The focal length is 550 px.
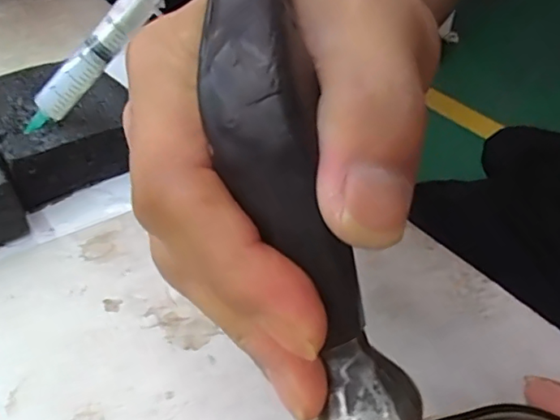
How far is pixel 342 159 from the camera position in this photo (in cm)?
11.7

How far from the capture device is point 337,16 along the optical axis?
13.9 cm

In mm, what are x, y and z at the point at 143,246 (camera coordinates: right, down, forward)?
(-71, 19, 281)

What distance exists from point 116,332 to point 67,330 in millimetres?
22

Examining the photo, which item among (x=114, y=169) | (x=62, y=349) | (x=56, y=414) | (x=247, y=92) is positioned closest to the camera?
(x=247, y=92)

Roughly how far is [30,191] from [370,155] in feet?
0.764

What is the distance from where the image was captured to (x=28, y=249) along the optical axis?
0.277m

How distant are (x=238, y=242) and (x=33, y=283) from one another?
0.182m

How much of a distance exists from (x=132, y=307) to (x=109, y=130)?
0.348 feet

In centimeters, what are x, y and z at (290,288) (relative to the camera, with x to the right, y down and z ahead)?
(0.2, 1.7, 12.0)

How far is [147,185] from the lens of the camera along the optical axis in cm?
12.4

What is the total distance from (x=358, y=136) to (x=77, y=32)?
419 millimetres

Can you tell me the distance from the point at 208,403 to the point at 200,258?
119 mm

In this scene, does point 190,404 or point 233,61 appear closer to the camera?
point 233,61

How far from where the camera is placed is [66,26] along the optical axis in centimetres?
47.5

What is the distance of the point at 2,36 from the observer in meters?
0.456

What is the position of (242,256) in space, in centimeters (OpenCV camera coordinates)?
(-0.8, 1.0, 11.9)

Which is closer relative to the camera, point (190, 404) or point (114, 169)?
point (190, 404)

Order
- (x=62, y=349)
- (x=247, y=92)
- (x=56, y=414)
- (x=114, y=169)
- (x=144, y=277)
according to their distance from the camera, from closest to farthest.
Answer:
(x=247, y=92) → (x=56, y=414) → (x=62, y=349) → (x=144, y=277) → (x=114, y=169)

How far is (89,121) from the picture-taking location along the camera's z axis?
0.308m

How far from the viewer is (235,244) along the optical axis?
0.120 m

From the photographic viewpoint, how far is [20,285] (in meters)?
0.261

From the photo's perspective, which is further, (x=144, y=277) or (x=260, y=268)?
(x=144, y=277)
